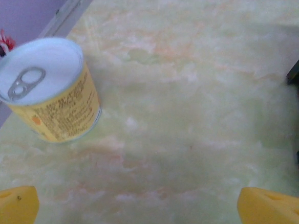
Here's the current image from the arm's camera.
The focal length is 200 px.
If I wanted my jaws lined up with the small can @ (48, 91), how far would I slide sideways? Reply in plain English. Laterally, the small can @ (48, 91) lies away from the gripper tips by 6.6cm to the left.
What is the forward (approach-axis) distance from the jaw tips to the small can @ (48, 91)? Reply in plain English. Looking down the gripper's axis, the fingertips are behind the small can @ (48, 91) by 6.8cm.
